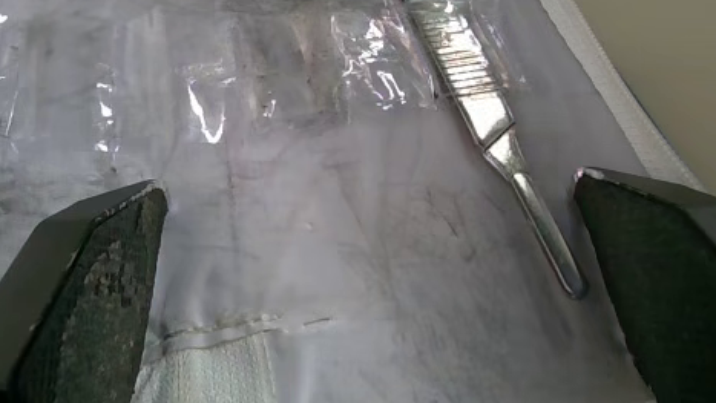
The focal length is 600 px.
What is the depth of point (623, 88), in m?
0.115
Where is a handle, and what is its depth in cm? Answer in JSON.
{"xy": [549, 235], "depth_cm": 9.7}
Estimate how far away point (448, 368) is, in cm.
8.5
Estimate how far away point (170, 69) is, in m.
0.122
